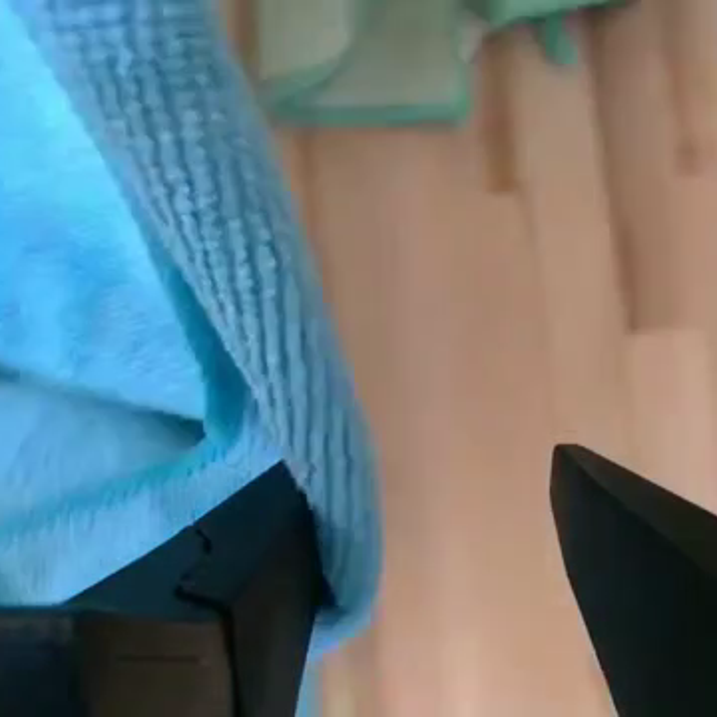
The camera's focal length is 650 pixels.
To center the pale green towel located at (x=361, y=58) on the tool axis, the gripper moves 21 mm to the left and 79 mm up.
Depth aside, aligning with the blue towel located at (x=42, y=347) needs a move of 100 mm to the left and 3 mm up.
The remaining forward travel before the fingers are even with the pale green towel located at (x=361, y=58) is 148 mm.
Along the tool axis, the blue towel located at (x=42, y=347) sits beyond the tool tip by 59 mm.
